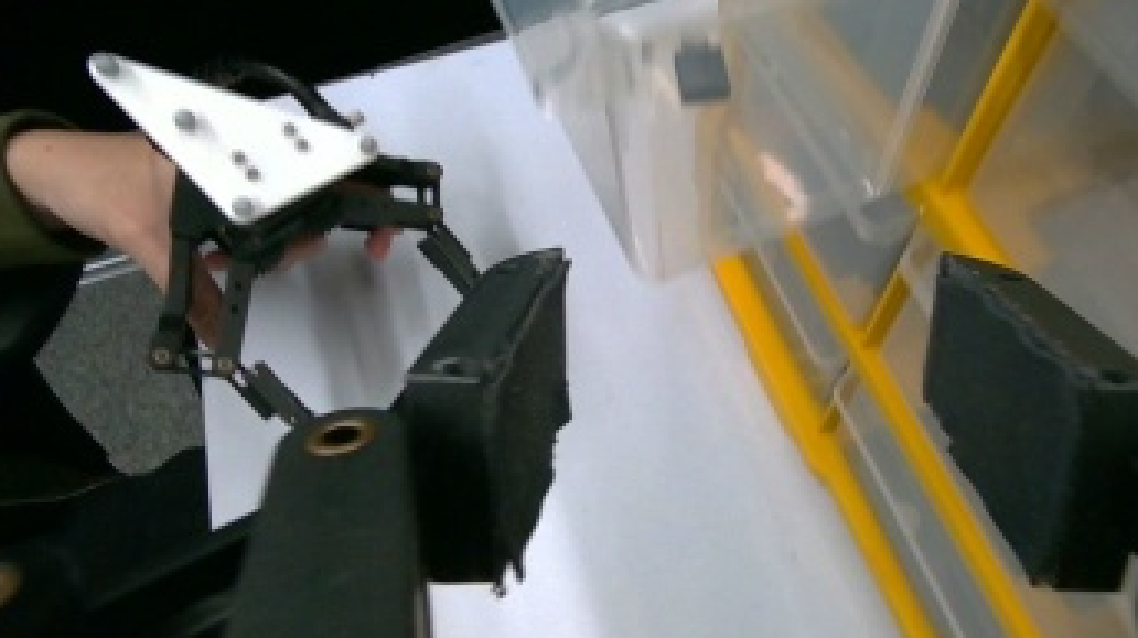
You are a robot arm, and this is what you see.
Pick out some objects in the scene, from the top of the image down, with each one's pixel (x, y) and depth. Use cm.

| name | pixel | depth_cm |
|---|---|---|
| clear plastic box | [858, 252] | 25.6 |
| clear plastic box | [802, 322] | 30.7 |

